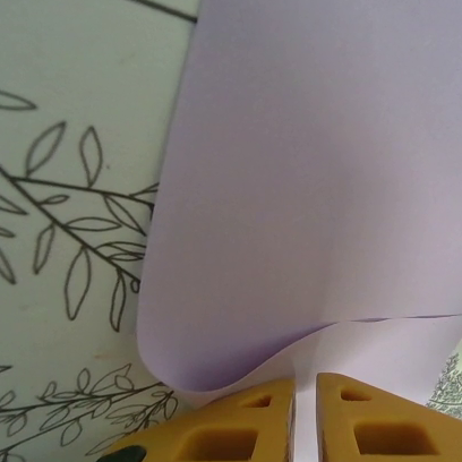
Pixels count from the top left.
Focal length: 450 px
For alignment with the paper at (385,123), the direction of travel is right.
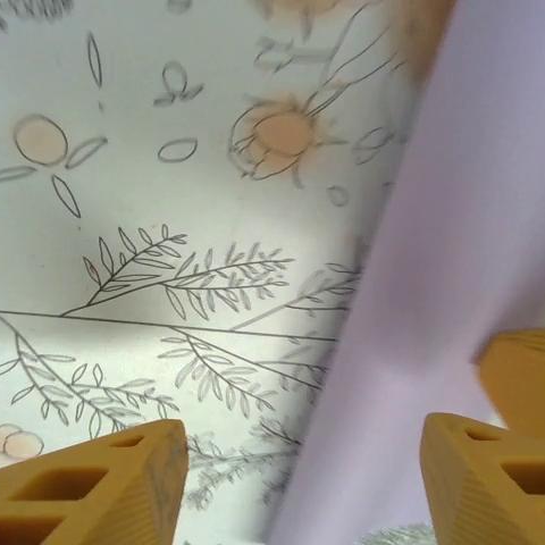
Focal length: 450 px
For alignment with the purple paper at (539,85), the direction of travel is right.
